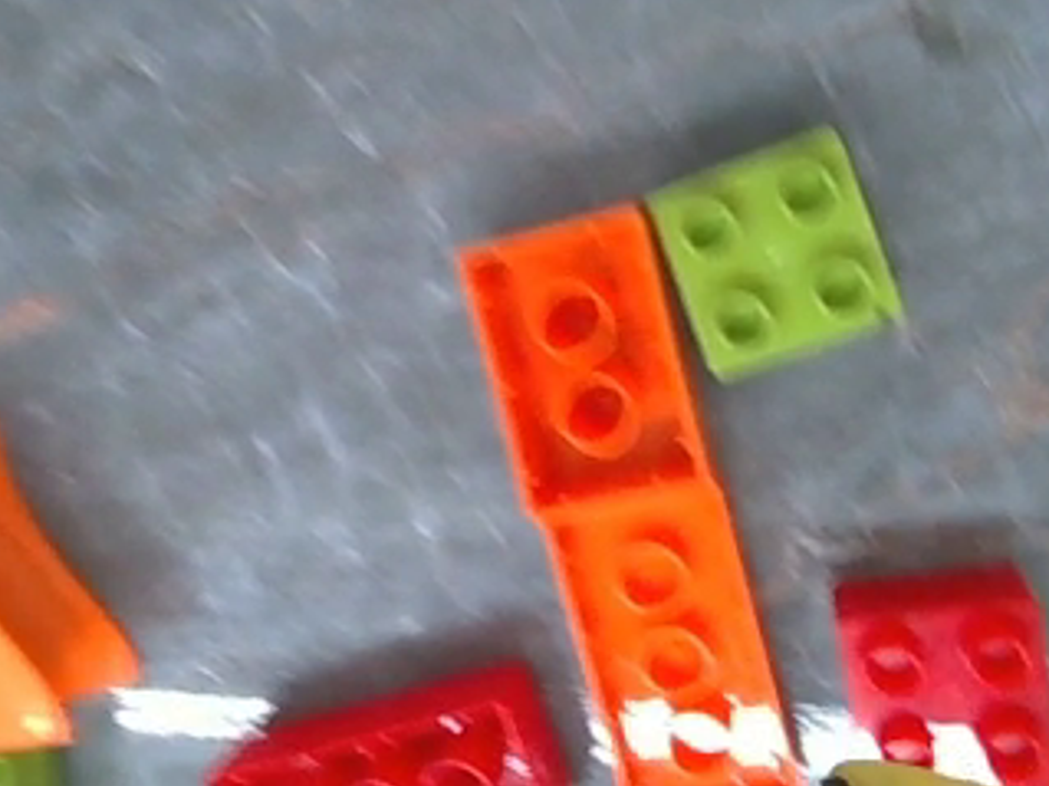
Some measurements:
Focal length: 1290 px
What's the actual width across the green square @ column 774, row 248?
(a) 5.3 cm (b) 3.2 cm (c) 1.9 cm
b
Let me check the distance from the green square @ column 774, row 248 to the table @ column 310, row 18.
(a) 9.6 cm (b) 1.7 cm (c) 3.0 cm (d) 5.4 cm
a
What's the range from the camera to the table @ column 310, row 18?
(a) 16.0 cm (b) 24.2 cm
b
